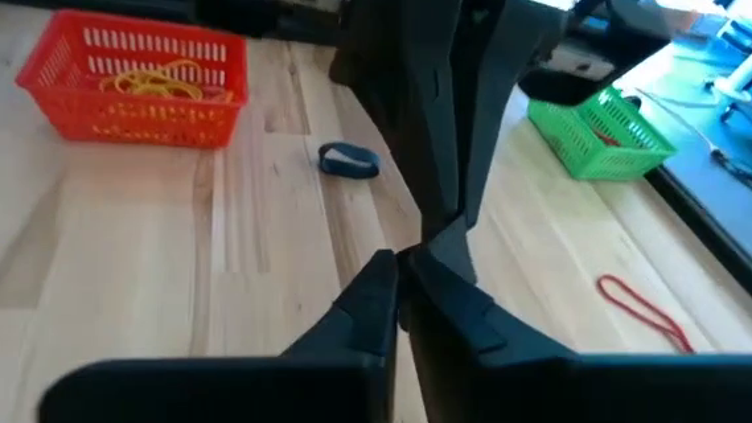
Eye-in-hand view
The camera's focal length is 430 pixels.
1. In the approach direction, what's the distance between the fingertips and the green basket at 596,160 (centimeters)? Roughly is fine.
Counting only the direction the gripper points, the green basket at 596,160 is ahead of the jaw tips by 33 centimetres.
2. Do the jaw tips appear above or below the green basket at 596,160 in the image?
The jaw tips appear below the green basket at 596,160 in the image.
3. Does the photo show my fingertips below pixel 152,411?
No.
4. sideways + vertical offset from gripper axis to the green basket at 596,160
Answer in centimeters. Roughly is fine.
To center the green basket at 596,160 on the tool axis, the gripper moves 23 centimetres to the right and 7 centimetres down.
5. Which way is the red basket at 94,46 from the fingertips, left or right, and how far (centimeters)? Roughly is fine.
Compared with the fingertips, the red basket at 94,46 sits off to the side by 25 centimetres to the left.
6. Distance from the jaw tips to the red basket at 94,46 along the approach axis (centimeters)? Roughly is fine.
The red basket at 94,46 lies ahead of the gripper tips, along the gripper axis, by 30 centimetres.
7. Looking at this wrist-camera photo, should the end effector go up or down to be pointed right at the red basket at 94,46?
Going by the hand-eye camera, the hand must shift toward the red basket at 94,46 up.
